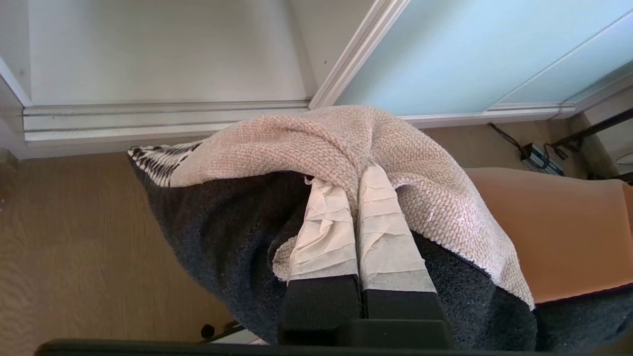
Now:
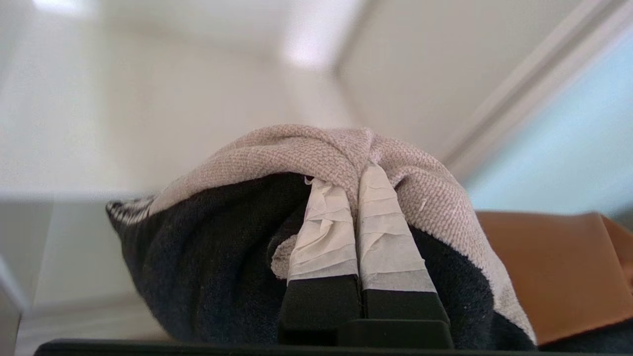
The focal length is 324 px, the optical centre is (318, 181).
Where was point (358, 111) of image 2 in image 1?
out of view
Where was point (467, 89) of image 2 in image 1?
out of view
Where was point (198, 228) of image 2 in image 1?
moved
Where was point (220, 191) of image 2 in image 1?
moved
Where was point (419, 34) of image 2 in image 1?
out of view
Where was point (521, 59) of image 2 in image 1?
out of view
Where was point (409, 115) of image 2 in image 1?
out of view
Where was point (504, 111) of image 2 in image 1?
out of view
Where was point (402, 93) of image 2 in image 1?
out of view
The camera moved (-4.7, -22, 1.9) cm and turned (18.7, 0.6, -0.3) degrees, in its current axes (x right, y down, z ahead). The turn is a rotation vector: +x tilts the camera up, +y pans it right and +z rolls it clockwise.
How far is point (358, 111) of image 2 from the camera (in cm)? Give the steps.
Match in image 1: out of view, so can't triangulate
Estimated depth ≈ 90.4 cm
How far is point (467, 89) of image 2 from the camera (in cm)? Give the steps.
Match in image 1: out of view, so can't triangulate
Estimated depth ≈ 57.1 cm
